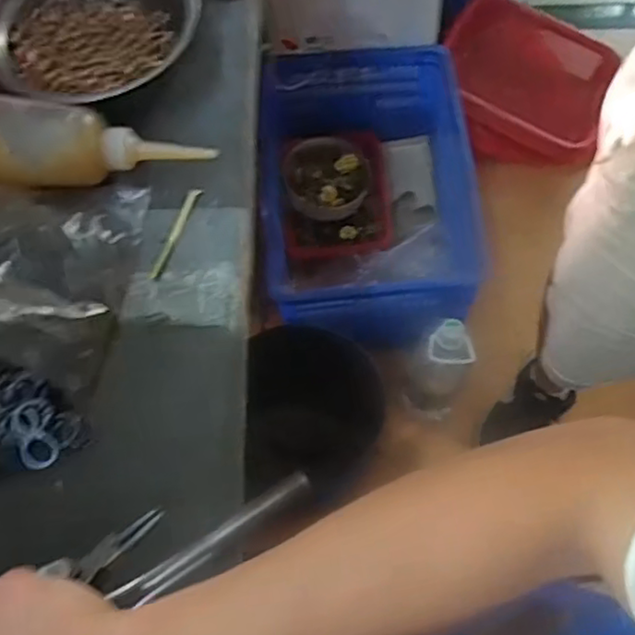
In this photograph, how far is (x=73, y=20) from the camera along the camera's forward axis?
59.1 centimetres

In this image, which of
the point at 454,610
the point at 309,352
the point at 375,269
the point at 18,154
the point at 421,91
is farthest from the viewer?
the point at 421,91

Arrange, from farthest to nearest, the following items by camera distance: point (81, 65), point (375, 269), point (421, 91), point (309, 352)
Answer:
point (421, 91) > point (375, 269) > point (309, 352) > point (81, 65)

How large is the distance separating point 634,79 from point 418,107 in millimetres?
820

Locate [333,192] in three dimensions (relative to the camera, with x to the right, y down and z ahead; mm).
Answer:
(33, -236, 1273)

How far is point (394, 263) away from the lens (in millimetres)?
1183

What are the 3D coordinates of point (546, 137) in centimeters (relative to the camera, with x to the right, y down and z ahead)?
(46.7, -36.6, 133.4)

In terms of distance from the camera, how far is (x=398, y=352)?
1152 millimetres

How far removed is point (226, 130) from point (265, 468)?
498 millimetres

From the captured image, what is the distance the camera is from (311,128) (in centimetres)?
130.5

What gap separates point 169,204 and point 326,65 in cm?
83.6

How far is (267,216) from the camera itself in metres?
1.082

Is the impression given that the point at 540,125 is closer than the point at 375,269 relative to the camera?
No

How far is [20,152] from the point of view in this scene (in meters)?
0.503

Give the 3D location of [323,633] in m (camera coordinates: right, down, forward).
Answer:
(0.003, 0.153, 0.310)

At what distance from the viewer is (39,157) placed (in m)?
0.505

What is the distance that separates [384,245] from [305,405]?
1.403 ft

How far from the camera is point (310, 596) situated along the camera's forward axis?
31.6 centimetres

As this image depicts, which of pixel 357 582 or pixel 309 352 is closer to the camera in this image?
pixel 357 582

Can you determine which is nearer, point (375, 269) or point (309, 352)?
point (309, 352)

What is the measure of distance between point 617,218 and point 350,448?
21.30 inches

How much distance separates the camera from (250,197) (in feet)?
1.772

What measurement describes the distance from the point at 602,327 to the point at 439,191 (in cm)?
77.8
